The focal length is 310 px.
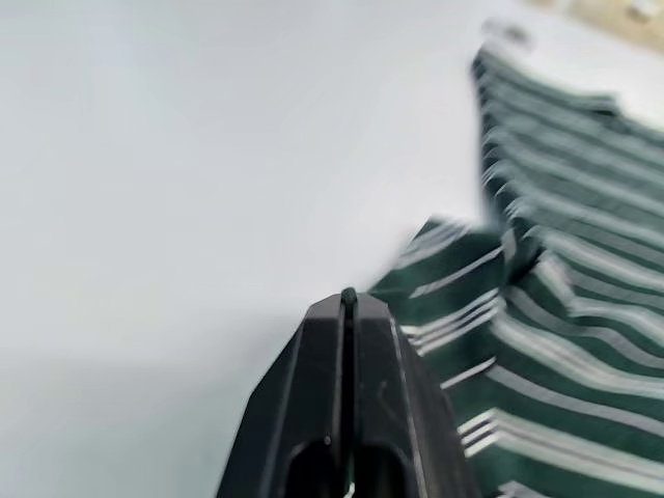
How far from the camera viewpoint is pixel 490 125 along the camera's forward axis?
0.745ft

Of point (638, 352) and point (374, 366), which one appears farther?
point (638, 352)

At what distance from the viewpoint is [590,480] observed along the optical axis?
0.116 m

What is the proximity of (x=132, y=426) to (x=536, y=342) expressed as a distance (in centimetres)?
15.8

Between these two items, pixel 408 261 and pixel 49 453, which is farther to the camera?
pixel 408 261

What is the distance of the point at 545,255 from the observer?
0.522ft

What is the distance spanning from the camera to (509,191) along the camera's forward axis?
188 mm

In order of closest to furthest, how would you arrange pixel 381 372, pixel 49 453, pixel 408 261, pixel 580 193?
pixel 381 372 < pixel 49 453 < pixel 408 261 < pixel 580 193

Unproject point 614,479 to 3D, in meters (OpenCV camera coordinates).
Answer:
(0.106, 0.080, 0.118)

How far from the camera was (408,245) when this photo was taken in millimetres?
155

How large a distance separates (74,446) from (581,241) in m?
0.252

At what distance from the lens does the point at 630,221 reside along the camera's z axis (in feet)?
0.682

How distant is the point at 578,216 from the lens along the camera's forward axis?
0.198 metres

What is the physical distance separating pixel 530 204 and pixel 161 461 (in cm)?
21.8

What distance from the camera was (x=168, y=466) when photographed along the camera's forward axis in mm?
97

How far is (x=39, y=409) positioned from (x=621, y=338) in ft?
0.772

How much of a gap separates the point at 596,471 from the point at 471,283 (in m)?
0.083

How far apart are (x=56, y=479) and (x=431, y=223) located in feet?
0.551

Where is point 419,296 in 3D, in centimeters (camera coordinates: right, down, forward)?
(3.4, 1.1, 13.0)

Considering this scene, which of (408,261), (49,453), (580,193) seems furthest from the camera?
(580,193)

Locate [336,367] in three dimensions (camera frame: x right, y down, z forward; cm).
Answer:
(0.0, 1.9, 6.2)

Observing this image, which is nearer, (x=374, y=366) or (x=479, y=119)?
(x=374, y=366)

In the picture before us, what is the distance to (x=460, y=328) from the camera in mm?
127
